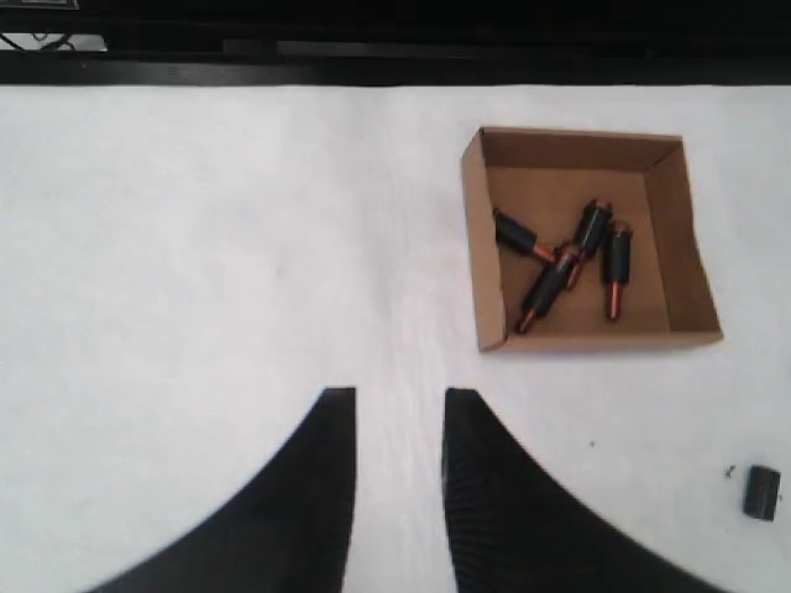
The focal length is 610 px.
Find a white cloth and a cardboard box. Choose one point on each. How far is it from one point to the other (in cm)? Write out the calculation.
White cloth: pixel (220, 253), depth: about 40.2 cm
Cardboard box: pixel (539, 176), depth: about 46.7 cm
Difference in the image plane: about 23.3 cm
Depth difference = 46.7 - 40.2 = 6.5 cm
Total distance = sqrt(difference in the image plane^2 + depth difference^2) = sqrt(23.3^2 + 6.5^2) = 24.2 cm
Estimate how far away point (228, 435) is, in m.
0.37
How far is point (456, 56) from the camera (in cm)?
48.0
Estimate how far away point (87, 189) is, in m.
0.40
